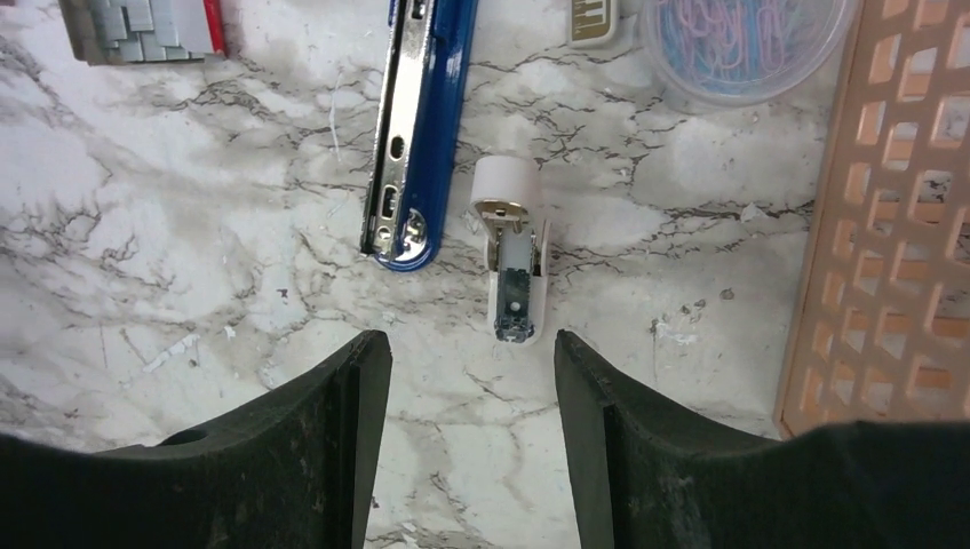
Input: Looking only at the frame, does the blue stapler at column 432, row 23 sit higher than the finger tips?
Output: Yes.
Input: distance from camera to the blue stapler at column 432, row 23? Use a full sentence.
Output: Along the camera's viewing axis, the blue stapler is 19.1 cm out.
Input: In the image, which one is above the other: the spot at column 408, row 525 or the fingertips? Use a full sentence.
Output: The fingertips appear above the spot at column 408, row 525 in the image.
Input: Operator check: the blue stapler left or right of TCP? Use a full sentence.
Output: The side of the gripper that the blue stapler is on is the left.
